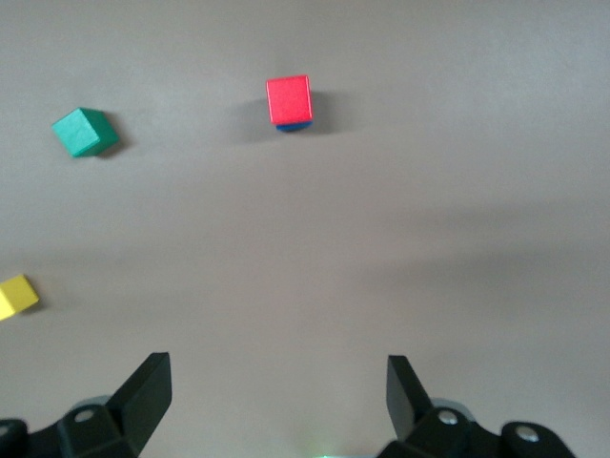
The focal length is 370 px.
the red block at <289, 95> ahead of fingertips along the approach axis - 28.2 centimetres.
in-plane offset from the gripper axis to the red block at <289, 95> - 0.7 centimetres left, 18.3 centimetres up.
